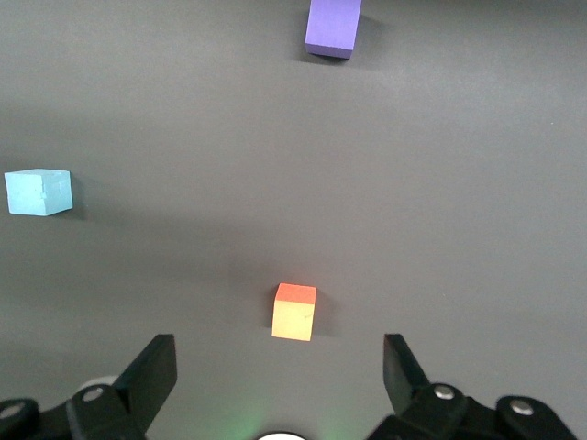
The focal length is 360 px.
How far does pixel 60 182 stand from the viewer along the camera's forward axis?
55.4 centimetres

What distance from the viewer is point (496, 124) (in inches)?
19.61

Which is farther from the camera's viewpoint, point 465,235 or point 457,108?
point 465,235

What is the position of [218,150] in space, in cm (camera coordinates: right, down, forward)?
(-11.8, -10.8, 54.1)

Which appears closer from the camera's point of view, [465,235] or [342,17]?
[342,17]

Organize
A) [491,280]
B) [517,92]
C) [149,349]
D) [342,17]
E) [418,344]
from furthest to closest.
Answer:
[418,344]
[491,280]
[517,92]
[342,17]
[149,349]

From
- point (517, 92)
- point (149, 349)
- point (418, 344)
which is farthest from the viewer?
point (418, 344)

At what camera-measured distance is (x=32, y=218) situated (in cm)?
59.7

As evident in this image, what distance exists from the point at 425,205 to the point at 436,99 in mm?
153

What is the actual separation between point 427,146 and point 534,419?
470 millimetres

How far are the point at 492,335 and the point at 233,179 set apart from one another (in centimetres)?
48.6

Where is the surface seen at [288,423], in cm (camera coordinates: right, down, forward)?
(-1.4, 36.9, 64.5)

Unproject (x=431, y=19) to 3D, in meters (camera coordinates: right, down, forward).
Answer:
(0.183, -0.273, 0.475)

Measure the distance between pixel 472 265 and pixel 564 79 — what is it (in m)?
0.286

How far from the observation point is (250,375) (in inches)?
24.76

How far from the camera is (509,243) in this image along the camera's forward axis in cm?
53.5

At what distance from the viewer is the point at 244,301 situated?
59.6 centimetres

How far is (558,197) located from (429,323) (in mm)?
267

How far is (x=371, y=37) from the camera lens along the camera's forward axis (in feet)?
1.597

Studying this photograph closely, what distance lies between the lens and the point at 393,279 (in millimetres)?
565

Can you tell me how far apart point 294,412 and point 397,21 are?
0.655m

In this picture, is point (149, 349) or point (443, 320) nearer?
point (149, 349)

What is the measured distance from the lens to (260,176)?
54.5 cm
